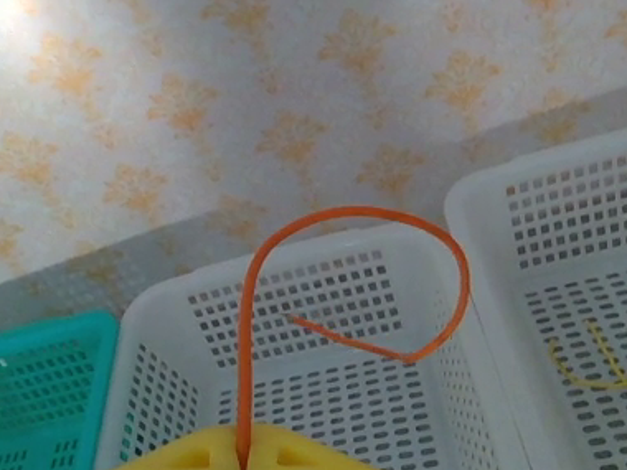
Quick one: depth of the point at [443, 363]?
Approximately 48.6 centimetres

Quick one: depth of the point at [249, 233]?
Approximately 59.5 centimetres

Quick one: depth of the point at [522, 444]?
Approximately 35.9 centimetres

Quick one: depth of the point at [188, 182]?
Approximately 55.0 centimetres

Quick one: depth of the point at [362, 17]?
Approximately 47.7 centimetres

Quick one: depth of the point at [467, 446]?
Approximately 43.1 centimetres

